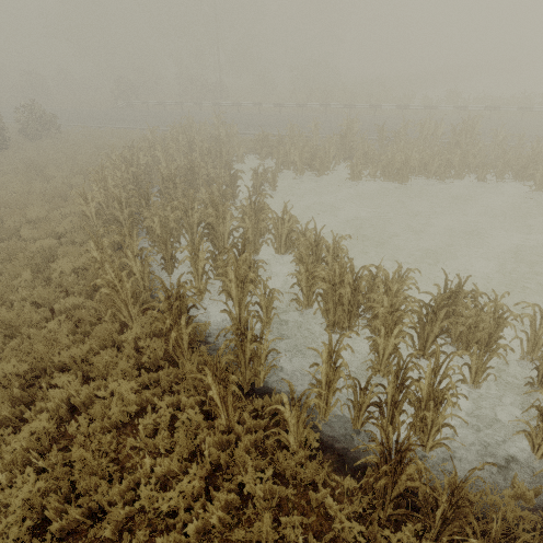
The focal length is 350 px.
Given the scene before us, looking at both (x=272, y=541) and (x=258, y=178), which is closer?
(x=272, y=541)

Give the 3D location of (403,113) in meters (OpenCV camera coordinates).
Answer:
(10.64, -12.54, 28.10)

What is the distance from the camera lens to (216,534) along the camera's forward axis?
4.27m

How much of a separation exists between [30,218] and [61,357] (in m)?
8.58

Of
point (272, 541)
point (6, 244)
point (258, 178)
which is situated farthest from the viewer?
point (258, 178)

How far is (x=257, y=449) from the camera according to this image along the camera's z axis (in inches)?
205

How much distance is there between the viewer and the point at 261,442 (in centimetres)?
534

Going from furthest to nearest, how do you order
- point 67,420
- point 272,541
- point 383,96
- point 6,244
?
point 383,96
point 6,244
point 67,420
point 272,541

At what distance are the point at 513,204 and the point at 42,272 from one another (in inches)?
670

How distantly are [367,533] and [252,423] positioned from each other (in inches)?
83.1

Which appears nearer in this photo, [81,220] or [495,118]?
[81,220]

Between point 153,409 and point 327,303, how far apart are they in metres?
3.82

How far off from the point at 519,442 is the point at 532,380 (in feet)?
3.91

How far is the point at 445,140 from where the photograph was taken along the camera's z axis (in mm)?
19513

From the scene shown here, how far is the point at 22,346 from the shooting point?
23.9 feet

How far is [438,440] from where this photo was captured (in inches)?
187

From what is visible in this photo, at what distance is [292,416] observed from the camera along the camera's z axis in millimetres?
4790

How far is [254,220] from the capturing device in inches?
415

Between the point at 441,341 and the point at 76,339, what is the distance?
7876mm

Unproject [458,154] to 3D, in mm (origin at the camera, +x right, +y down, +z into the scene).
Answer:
(7861, -4843, 14452)

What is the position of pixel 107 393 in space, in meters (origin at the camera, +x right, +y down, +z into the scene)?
(-2.65, 2.02, 5.82)

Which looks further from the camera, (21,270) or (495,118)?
(495,118)
